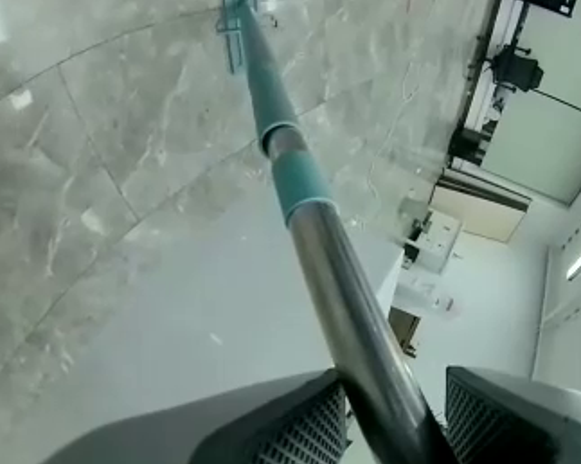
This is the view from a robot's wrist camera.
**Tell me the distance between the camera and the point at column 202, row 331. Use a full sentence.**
The estimated depth of the point at column 202, row 331 from the camera is 0.66 m.

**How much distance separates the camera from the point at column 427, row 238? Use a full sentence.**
In camera coordinates, the point at column 427, row 238 has a depth of 4.07 m.

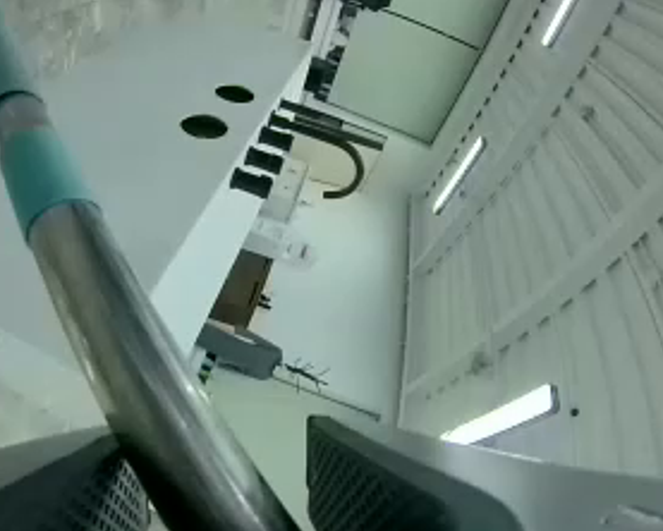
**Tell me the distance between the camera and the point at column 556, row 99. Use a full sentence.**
The estimated depth of the point at column 556, row 99 from the camera is 3.44 m.

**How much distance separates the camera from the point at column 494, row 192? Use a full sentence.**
In camera coordinates, the point at column 494, row 192 has a depth of 4.35 m.

